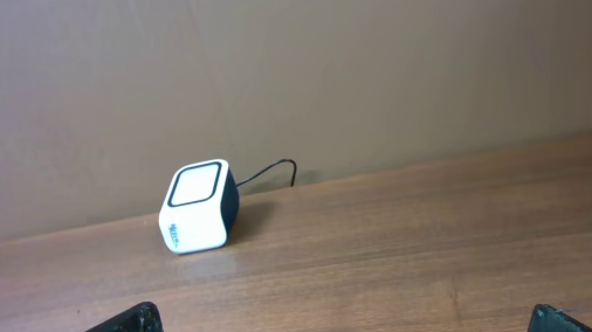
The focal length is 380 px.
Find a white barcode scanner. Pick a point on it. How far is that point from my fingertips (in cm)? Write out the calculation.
Where the fingertips would meet: pixel (344, 321), depth ≈ 9.5 cm
White barcode scanner: pixel (201, 202), depth ≈ 50.8 cm
Ahead = object depth − fingertip depth = 50.8 − 9.5 = 41.3 cm
Right of the fingertips ≈ -19.2 cm
Down from the fingertips ≈ -0.7 cm
Total distance = √(ahead² + right² + down²) = √(41.3² + (-19.2)² + (-0.7)²) = 45.6 cm
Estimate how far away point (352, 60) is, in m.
0.58
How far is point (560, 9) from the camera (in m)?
0.54
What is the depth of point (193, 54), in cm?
58.1
